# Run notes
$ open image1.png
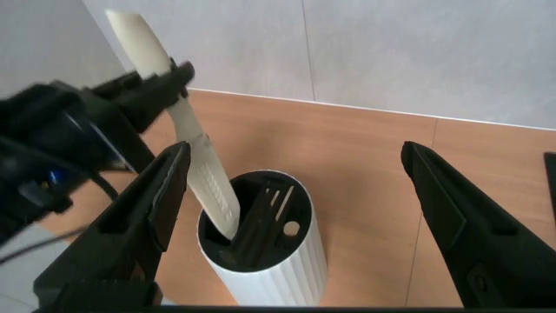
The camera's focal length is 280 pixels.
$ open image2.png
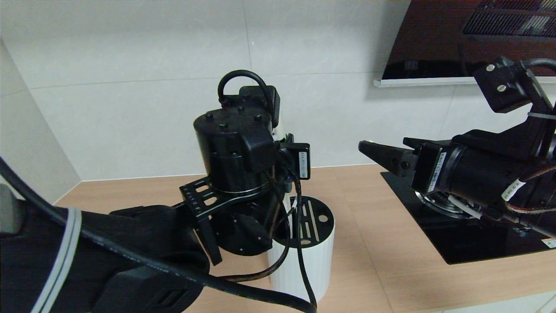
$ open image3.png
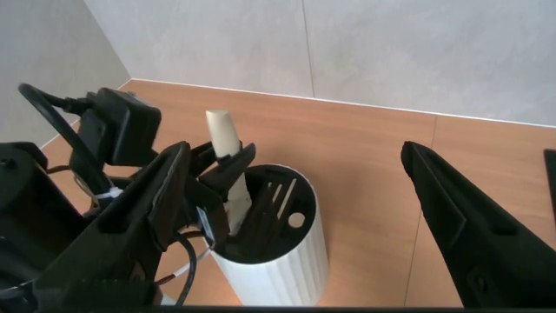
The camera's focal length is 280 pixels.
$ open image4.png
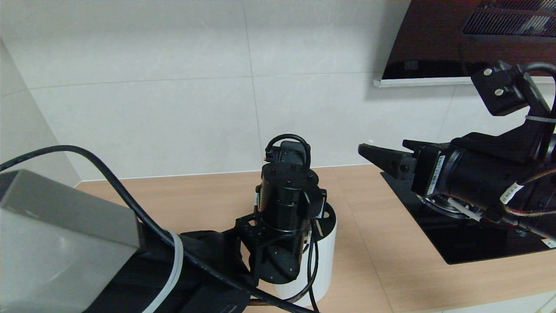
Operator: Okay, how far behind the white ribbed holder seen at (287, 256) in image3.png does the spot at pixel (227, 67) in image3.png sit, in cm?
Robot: 57.6 cm
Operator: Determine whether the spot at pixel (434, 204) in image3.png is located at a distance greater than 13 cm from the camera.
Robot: No
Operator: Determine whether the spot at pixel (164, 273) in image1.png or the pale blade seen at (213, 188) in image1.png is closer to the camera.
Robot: The pale blade seen at (213, 188) in image1.png
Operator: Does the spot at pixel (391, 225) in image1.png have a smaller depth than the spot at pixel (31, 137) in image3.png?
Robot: Yes
